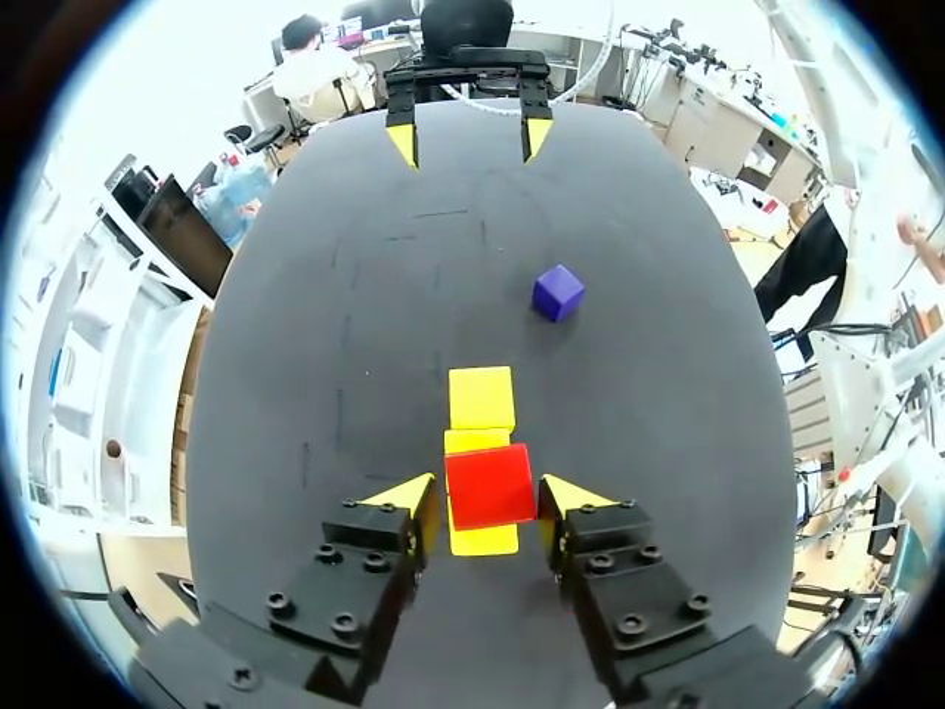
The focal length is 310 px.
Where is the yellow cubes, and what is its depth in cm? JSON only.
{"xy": [482, 399], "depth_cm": 14.8}
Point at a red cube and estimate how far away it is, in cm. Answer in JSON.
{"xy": [489, 486], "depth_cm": 10.9}
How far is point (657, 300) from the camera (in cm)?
27.5
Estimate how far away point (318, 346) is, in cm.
25.9
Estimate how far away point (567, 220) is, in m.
0.312
